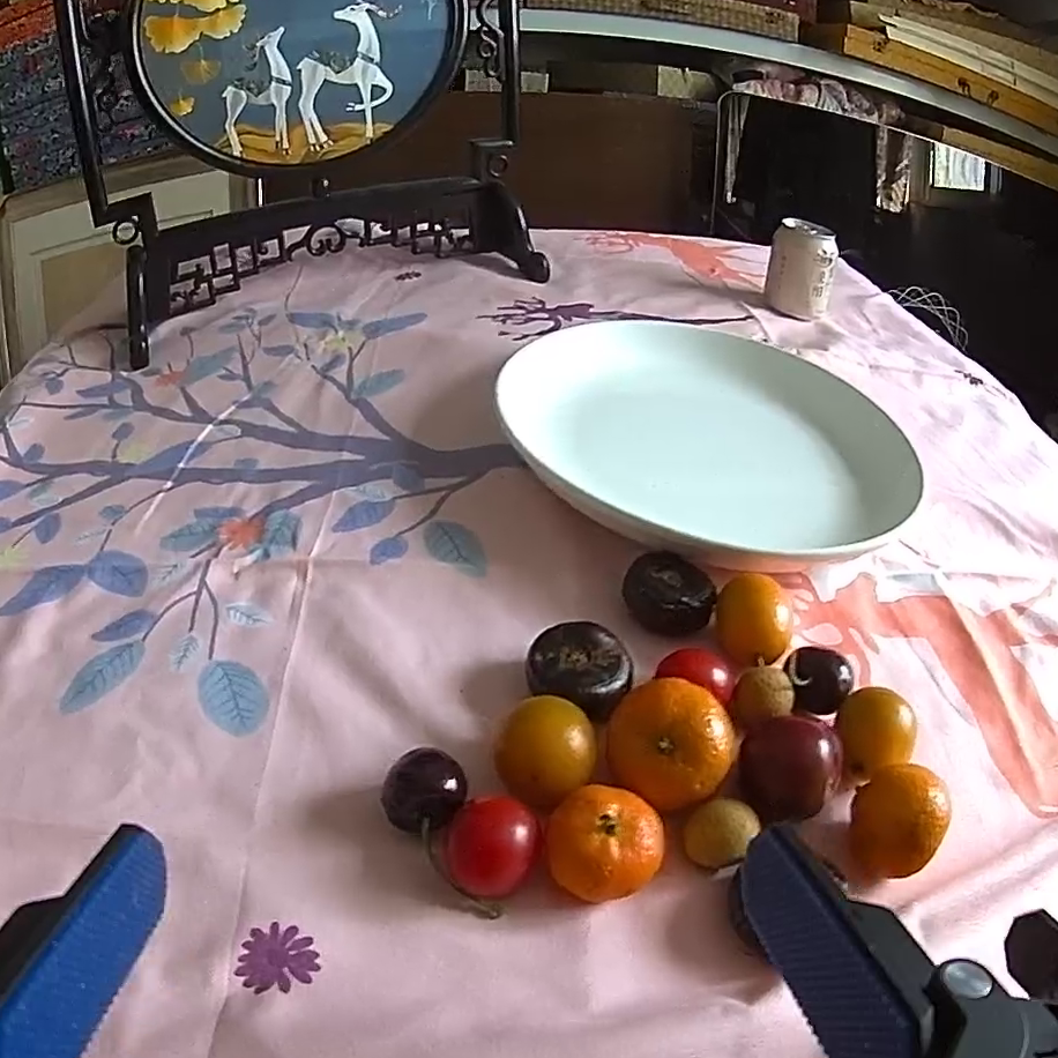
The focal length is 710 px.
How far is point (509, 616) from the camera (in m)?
0.307
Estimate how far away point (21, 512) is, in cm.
38.2
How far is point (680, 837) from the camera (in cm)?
22.7
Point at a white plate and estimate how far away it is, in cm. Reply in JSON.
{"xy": [716, 447], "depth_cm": 39.2}
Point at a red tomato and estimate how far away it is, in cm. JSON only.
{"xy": [492, 843], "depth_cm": 20.7}
